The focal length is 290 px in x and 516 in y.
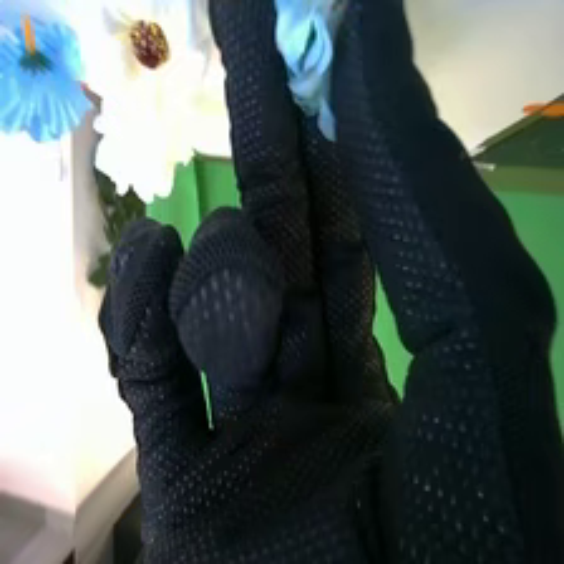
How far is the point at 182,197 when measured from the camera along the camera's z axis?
0.711 meters

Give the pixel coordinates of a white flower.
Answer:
[132, 127]

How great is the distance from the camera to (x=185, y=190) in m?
0.710
